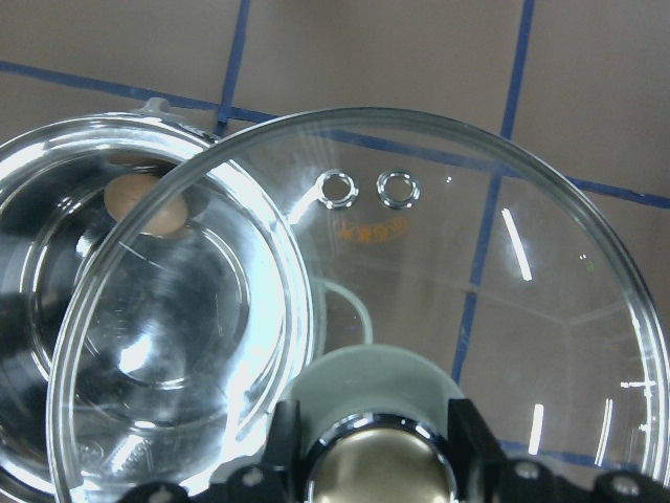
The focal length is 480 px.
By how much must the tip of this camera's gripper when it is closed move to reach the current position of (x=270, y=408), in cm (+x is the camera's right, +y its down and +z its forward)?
(-5.4, 3.8, 13.8)

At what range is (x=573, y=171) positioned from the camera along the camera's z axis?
16.70 inches

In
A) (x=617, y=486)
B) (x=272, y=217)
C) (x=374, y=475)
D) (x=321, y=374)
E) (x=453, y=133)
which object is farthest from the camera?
(x=272, y=217)

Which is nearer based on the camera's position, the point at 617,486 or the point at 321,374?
the point at 617,486

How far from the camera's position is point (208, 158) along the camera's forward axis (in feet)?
0.647

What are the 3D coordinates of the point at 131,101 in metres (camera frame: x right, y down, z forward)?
(-0.177, -0.124, 0.408)

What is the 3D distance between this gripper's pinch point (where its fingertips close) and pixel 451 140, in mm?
119

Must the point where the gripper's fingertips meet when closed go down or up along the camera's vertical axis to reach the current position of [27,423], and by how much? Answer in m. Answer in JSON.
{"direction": "down", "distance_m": 0.055}

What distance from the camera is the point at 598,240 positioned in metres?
0.198

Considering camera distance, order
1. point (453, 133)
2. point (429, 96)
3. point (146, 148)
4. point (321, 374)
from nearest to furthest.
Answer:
point (321, 374) → point (453, 133) → point (146, 148) → point (429, 96)

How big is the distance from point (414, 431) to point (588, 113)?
392 mm

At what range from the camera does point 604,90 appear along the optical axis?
424 millimetres

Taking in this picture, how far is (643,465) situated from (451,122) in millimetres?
162

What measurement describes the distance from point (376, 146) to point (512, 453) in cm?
29.6

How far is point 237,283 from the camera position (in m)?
0.327

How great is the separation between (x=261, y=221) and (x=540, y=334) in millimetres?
284

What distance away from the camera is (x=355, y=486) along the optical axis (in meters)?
0.126

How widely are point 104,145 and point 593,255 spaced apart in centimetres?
27.4

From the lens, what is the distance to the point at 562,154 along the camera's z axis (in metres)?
0.424

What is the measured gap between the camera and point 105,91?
0.407 metres

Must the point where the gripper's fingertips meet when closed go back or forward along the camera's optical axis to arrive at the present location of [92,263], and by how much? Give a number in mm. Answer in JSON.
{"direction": "forward", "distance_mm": 32}

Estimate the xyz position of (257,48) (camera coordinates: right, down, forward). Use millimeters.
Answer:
(-72, -170, 411)

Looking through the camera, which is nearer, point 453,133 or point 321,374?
point 321,374

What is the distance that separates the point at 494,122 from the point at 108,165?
310 millimetres

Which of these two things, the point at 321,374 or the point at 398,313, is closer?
the point at 321,374

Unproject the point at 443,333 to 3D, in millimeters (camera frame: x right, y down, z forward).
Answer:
(90, 75, 426)

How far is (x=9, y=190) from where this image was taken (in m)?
0.299
